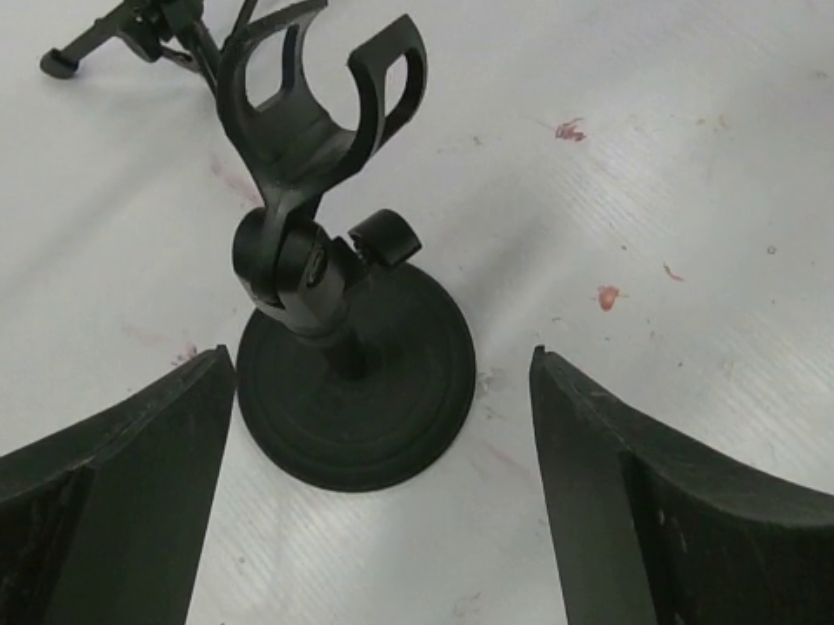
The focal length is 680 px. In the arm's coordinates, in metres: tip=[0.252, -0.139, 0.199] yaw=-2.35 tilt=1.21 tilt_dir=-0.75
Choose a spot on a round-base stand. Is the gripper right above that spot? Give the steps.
Round-base stand: at (345, 436)
Spot straight below the gripper: (423, 446)
Offset right in the image ≈ -0.035 m
Offset up in the image ≈ 0.004 m
Image right, in the arm's axes = (cos(yaw), sin(yaw)) = (cos(-2.35), sin(-2.35)) = (-0.703, -0.711)
Image up, in the arm's axes = (-sin(yaw), cos(yaw)) = (0.711, -0.703)
Move = offset right × image right + offset up × image up = -0.035 × (-0.703, -0.711) + 0.004 × (0.711, -0.703) = (0.027, 0.022) m
New position = tip + move = (0.252, -0.139) + (0.027, 0.022) = (0.279, -0.117) m
Length of the move = √(0.027² + 0.022²) = 0.035 m
Lined up (within 0.02 m)? 0.035 ≥ 0.02, so no
